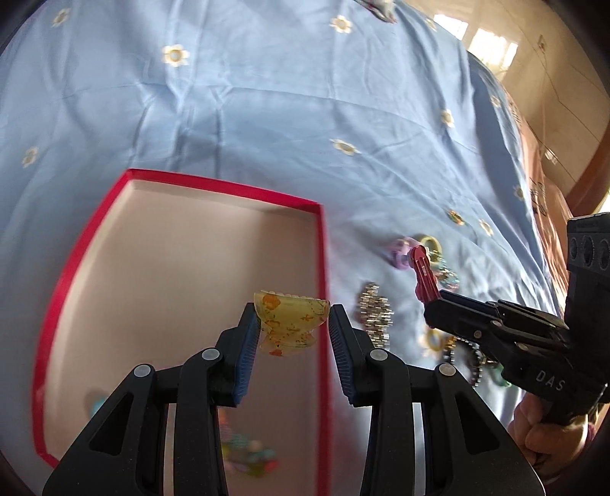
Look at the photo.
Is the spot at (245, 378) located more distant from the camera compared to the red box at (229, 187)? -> No
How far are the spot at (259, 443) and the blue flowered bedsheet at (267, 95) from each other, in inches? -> 17.8 inches
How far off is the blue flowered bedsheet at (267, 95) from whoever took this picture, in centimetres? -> 33.7 centimetres
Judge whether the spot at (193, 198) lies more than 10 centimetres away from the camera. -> Yes
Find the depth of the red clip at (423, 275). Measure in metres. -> 0.146 metres
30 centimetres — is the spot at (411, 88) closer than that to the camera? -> No
